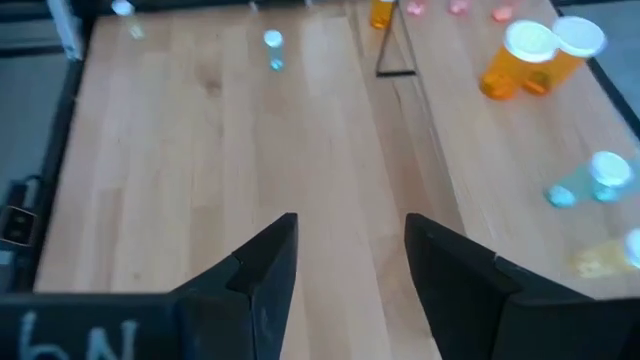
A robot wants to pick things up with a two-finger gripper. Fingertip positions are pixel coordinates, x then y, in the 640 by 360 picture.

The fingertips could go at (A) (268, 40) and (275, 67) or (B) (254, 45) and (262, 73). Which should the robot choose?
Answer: A

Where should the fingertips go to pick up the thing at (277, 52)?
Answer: [[260, 54], [289, 51]]

